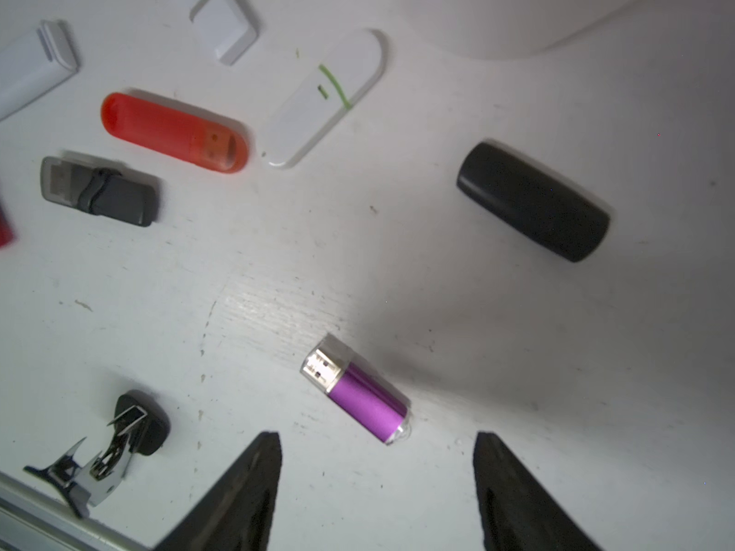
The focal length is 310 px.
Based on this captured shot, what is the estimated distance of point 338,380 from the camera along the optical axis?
13.0 centimetres

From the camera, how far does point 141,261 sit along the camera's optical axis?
0.473 ft

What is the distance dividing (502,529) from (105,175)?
0.18 meters

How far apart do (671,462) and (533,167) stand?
0.398 ft

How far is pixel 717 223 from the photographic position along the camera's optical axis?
0.11 meters

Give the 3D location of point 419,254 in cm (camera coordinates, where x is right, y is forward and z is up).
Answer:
(2.1, 12.5, 0.8)

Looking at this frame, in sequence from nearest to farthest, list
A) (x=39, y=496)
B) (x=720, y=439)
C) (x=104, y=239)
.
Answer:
(x=720, y=439) → (x=104, y=239) → (x=39, y=496)

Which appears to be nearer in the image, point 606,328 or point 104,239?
point 606,328

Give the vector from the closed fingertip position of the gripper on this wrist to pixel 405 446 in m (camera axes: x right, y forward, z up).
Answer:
(0.017, 0.045, -0.022)

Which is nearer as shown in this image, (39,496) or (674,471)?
(674,471)

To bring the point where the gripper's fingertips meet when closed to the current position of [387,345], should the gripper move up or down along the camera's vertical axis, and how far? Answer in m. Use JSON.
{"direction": "up", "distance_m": 0.022}

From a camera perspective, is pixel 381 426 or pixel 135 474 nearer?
pixel 381 426

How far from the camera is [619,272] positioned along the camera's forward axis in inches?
4.47

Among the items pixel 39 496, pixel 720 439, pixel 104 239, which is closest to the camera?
pixel 720 439

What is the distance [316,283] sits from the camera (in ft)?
0.44

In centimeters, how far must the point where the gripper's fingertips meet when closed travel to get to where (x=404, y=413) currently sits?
3.7

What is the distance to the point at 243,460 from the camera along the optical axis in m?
0.08

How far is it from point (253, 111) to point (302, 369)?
0.334 feet

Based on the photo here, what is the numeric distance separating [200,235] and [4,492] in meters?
0.20

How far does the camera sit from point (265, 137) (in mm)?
123

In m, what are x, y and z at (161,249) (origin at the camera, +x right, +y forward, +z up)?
(-0.095, 0.142, 0.011)

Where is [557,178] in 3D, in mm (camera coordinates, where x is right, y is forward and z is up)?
(69, 112, 33)

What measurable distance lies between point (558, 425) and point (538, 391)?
1.5 centimetres

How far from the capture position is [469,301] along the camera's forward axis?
0.12m

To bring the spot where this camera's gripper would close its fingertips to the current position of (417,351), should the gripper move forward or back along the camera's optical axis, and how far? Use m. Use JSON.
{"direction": "forward", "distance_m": 0.036}

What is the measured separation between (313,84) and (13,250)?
6.71 inches

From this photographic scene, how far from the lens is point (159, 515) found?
168mm
